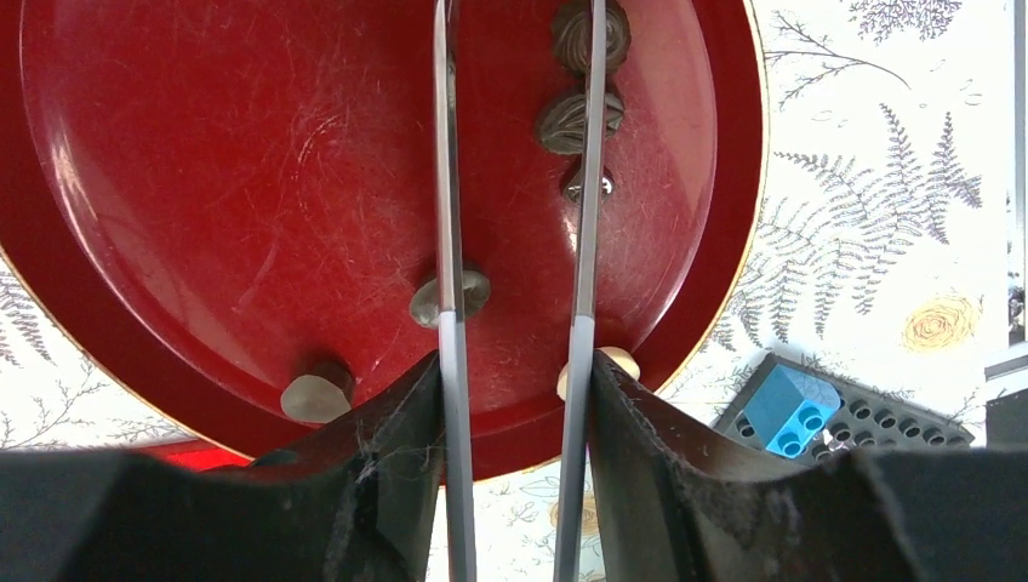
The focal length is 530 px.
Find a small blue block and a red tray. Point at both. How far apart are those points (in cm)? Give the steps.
Small blue block: pixel (794, 403), depth ≈ 23.6 cm
Red tray: pixel (220, 182), depth ≈ 22.0 cm
Offset in the image plane ≈ 26.9 cm
Depth offset = 23.6 - 22.0 = 1.6 cm
Straight-line distance = √(offset in the image plane² + depth offset²) = √(26.9² + 1.6²) = 26.9 cm
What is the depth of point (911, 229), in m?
0.23
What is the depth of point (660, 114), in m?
0.21
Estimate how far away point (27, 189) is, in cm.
21.1
